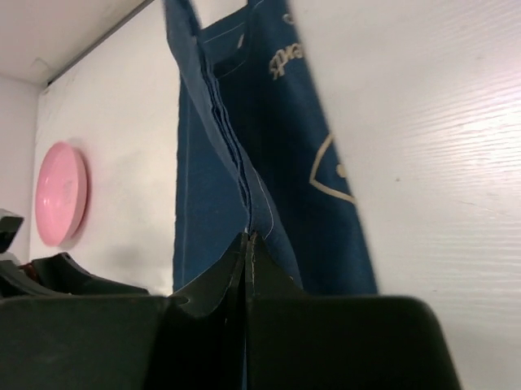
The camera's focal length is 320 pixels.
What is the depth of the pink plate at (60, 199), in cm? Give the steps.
True size ~ 19.4 cm
Opposite edges: (56, 245), (65, 143)
Size in the image = sqrt((65 - 56)**2 + (245 - 143)**2) = 102 px
Distance from the camera = focal length * true size / size in the image = 320 * 19.4 / 102 = 60.9 cm
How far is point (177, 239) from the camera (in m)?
0.399
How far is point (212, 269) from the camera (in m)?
0.098
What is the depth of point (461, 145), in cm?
21.9
